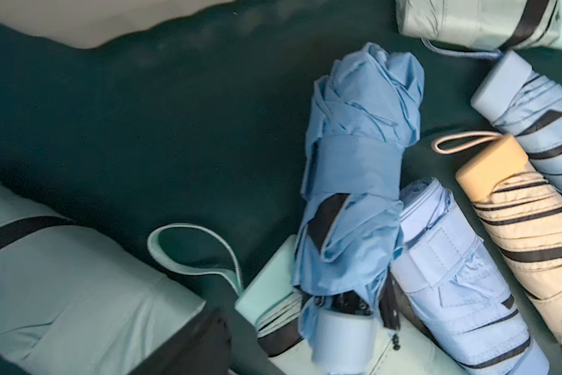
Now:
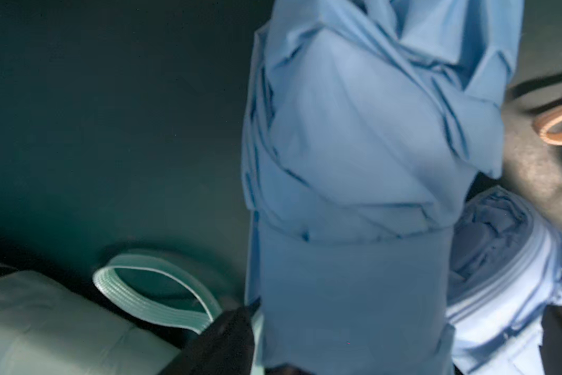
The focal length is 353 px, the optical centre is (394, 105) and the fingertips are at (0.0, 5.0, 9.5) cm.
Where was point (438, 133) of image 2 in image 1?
[398, 107]
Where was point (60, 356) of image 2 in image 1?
[130, 274]
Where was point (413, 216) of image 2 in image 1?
[391, 131]
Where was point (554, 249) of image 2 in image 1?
[444, 191]
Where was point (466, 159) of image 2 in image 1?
[408, 119]
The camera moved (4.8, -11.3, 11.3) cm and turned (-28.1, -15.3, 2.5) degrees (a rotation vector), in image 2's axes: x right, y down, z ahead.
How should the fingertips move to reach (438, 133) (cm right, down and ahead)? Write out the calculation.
In image 1: (398, 107)
Lens distortion: small
Without the rotation = (398, 107) rotated by (28.1, 15.3, -2.5) degrees = (500, -89)
Disparity in y = -89 − 133 = -222 px
Pixels from centre = -89 − 105 = -194 px
Depth = (focal length × move down − pixels from centre × move ahead) ÷ disparity = (353 × (-11.3) − (-194) × 11.3) ÷ (-222) = (-3988.9 − (-2192.2)) ÷ (-222) = -1796.7 ÷ (-222) = 8.1 cm
Right of the camera = (x − centre x) × depth ÷ focal length = (438 − 394) × 8.1 ÷ 353 = 1.0 cm
Down from the camera = (y − centre y) × depth ÷ focal length = (133 − 105) × 8.1 ÷ 353 = 0.6 cm
Offset = (right, down, depth) − fingertips = (1.0, 0.6, 8.1) − (0.0, 5.0, 9.5) = (1.0, -4.4, -1.4) cm
Between the fingers? no
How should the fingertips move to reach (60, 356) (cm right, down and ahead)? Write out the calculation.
In image 1: (130, 274)
Lens distortion: small
Without the rotation = (130, 274) rotated by (28.1, 15.3, -2.5) degrees = (275, 87)
Disparity in y = 87 − 356 = -269 px
Pixels from centre = 87 − 105 = -18 px
Depth = (focal length × move down − pixels from centre × move ahead) ÷ disparity = (353 × (-11.3) − (-18) × 11.3) ÷ (-269) = (-3988.9 − (-203.4)) ÷ (-269) = -3785.5 ÷ (-269) = 14.1 cm
Right of the camera ≈ -13.5 cm
Down from the camera ≈ 9.4 cm
Offset = (right, down, depth) − fingertips = (-13.5, 9.4, 14.1) − (0.0, 5.0, 9.5) = (-13.5, 4.4, 4.6) cm
Between the fingers? no
